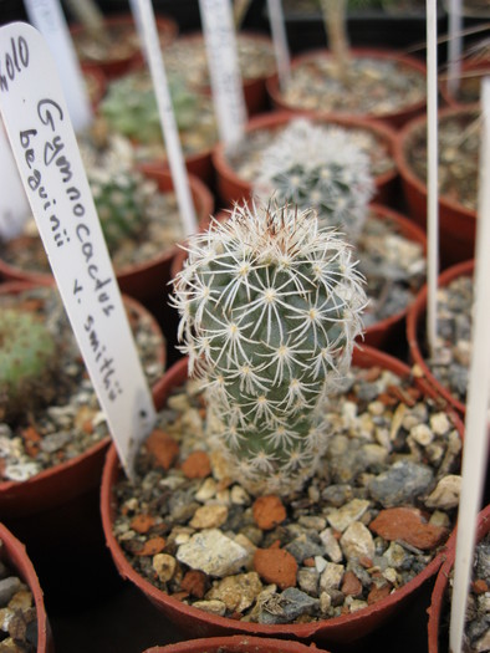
How far off is the pebble at (408,527) from whoever took this picture, in inches? Round it. Tell me briefly.
Answer:
About 7 inches from the camera.
Planning a pinch grasp on the terracotta pot at (230,626): how wide is it, in inches? Round it. Tell me briefly.
Answer:
Maybe 2 inches.
For this image, determine the depth of the terracotta pot at (230,626). Report lengths in inches. Round it. Tell me briefly.
Answer:
About 6 inches.
